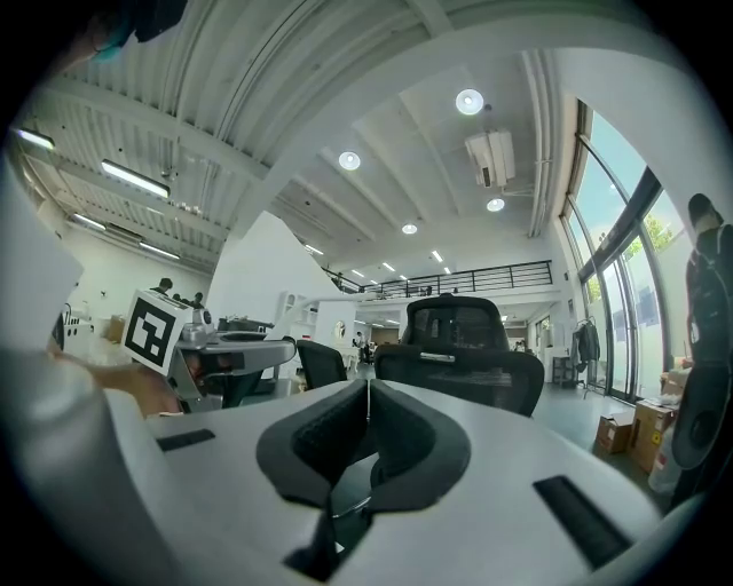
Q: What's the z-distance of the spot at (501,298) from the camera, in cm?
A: ~444.1cm.
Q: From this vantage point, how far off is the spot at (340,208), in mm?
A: ~5305mm.
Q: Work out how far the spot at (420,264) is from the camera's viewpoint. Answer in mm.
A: ~6208mm.
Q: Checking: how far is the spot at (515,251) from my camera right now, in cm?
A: ~433.9cm.
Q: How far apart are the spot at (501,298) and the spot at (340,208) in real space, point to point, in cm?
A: ~576.3cm.
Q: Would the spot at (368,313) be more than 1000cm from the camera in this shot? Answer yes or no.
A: No.
